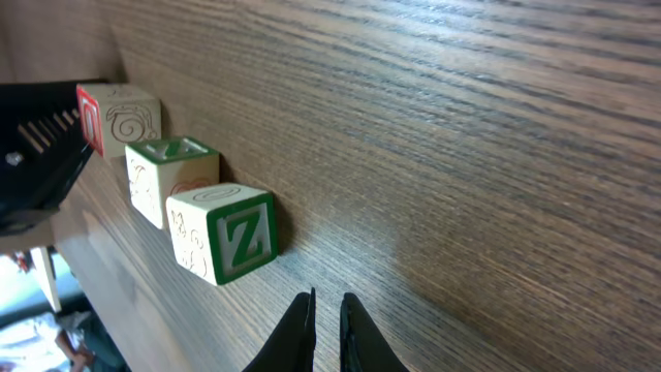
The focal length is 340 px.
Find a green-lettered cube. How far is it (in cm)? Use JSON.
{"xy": [221, 218], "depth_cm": 11.8}
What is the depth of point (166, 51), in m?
0.162
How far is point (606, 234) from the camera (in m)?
0.067
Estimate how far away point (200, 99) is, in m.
0.153
